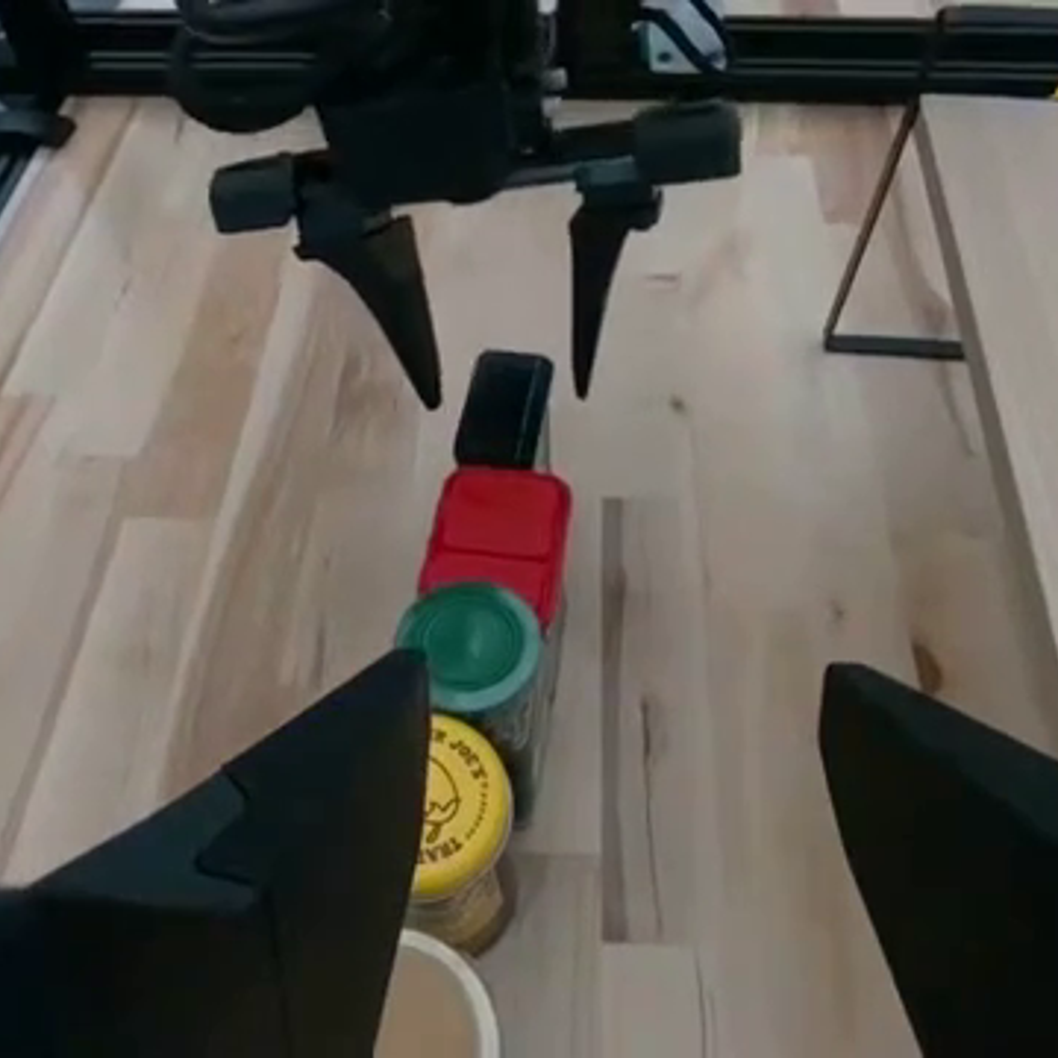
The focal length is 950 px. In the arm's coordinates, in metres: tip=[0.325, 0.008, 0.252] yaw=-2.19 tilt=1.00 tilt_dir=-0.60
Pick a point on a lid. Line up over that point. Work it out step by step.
Lid: pixel (468, 783)
Where the gripper would land: (592, 1055)
Error right in the image: about -0.035 m
Error up in the image: about 0.050 m
Image right, in the arm's axes = (cos(yaw), sin(yaw)) = (cos(-2.19), sin(-2.19)) = (-0.580, -0.814)
Image up, in the arm's axes = (-sin(yaw), cos(yaw)) = (0.814, -0.580)
Move = error right * image right + error up * image up = -0.035 * (-0.580, -0.814) + 0.050 * (0.814, -0.580) = (0.061, -0.001) m
Goal = tip + move = (0.325, 0.008) + (0.061, -0.001) = (0.386, 0.007) m
Distance to move = sqrt(0.061^2 + (-0.001)^2) = 0.061 m
Lined up before the move (within 0.02 m)? 0.061 >= 0.02, so no
